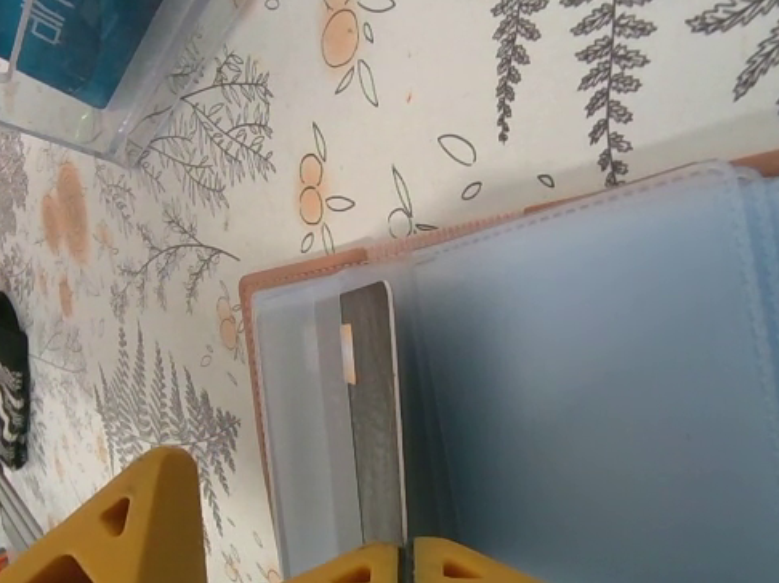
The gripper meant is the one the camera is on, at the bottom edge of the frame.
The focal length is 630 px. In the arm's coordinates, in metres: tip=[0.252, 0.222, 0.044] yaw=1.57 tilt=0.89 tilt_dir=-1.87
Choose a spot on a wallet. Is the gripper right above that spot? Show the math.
Wallet: at (624, 390)
Where the gripper would land: (519, 518)
Error right in the image ≈ 0.017 m
Error up in the image ≈ 0.028 m
Image right, in the arm's axes = (cos(yaw), sin(yaw)) = (cos(1.57), sin(1.57)) = (0.001, 1.000)
Image up, in the arm's axes = (-sin(yaw), cos(yaw)) = (-1.000, 0.001)
Move = error right × image right + error up × image up = 0.017 × (0.001, 1.000) + 0.028 × (-1.000, 0.001) = (-0.028, 0.017) m
Goal = tip + move = (0.252, 0.222) + (-0.028, 0.017) = (0.224, 0.239) m
Distance to move = √((-0.028)² + 0.017²) = 0.033 m
Lined up (within 0.02 m)? 0.033 ≥ 0.02, so no
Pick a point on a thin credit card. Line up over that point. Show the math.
Thin credit card: at (93, 8)
Where the gripper would land: (519, 518)
Error right in the image ≈ -0.139 m
Error up in the image ≈ 0.108 m
Image right, in the arm's axes = (cos(yaw), sin(yaw)) = (cos(1.57), sin(1.57)) = (0.001, 1.000)
Image up, in the arm's axes = (-sin(yaw), cos(yaw)) = (-1.000, 0.001)
Move = error right × image right + error up × image up = -0.139 × (0.001, 1.000) + 0.108 × (-1.000, 0.001) = (-0.108, -0.139) m
Goal = tip + move = (0.252, 0.222) + (-0.108, -0.139) = (0.144, 0.083) m
Distance to move = √((-0.108)² + (-0.139)²) = 0.176 m
Lined up to begin with (within 0.02 m)? 0.176 ≥ 0.02, so no
